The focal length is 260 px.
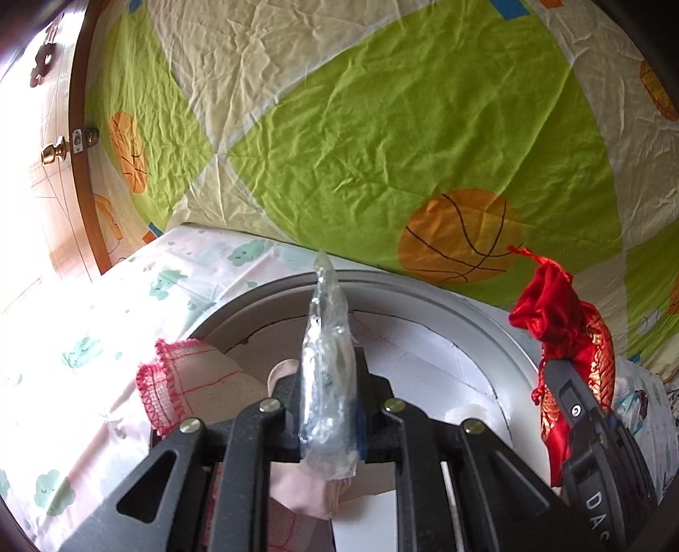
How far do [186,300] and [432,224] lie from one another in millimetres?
289

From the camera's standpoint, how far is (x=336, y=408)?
0.258ft

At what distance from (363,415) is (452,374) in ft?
0.59

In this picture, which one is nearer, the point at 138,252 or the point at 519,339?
the point at 519,339

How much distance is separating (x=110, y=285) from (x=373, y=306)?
1.137ft

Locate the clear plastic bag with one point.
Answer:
(327, 382)

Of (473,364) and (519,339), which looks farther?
(519,339)

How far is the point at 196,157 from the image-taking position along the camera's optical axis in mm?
294

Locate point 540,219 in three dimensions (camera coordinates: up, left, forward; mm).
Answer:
(77, -229, 209)

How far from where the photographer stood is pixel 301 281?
8.74 inches

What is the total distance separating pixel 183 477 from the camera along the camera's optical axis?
0.148 feet

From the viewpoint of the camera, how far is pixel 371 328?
0.25 metres

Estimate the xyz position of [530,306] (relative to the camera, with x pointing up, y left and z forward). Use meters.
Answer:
(-0.007, -0.088, 0.090)

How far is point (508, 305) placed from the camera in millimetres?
314

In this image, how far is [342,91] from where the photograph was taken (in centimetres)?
20.2

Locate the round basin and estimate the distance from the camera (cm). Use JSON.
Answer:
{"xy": [467, 306], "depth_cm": 20.9}

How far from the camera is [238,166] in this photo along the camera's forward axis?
29.0 cm

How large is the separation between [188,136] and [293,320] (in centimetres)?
29.5

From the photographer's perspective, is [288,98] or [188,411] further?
[288,98]

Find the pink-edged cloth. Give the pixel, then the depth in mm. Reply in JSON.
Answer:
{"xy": [187, 387], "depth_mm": 119}
